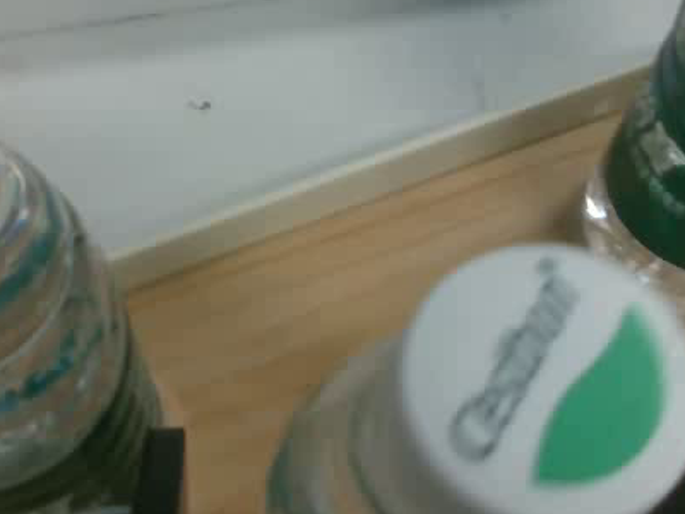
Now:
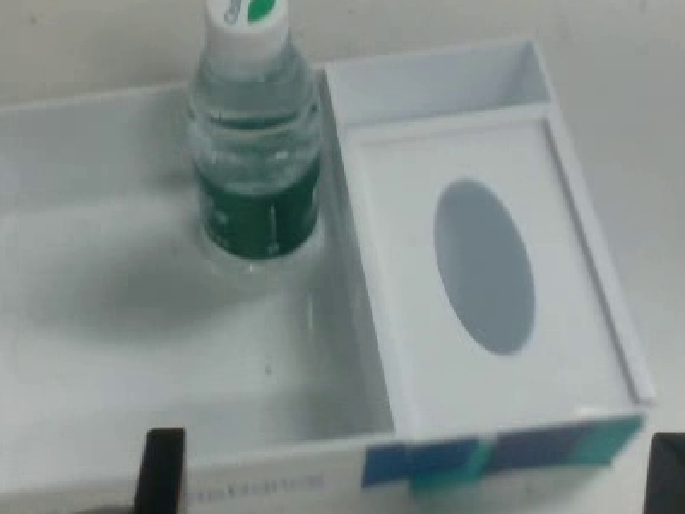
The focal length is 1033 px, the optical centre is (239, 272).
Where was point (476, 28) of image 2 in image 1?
out of view
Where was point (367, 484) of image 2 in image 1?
out of view
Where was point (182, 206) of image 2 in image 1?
out of view
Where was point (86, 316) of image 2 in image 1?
out of view
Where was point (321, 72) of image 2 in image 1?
out of view
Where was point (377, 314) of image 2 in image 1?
out of view
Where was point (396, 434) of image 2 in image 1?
out of view
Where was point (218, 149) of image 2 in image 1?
out of view
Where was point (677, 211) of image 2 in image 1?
out of view
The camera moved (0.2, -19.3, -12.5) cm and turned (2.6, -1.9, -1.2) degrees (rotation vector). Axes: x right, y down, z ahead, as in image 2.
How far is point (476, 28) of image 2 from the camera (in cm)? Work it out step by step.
In image 1: out of view, so can't triangulate
Depth ~ 62.6 cm
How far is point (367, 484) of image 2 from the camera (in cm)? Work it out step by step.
In image 1: out of view, so can't triangulate
Depth ~ 47.7 cm
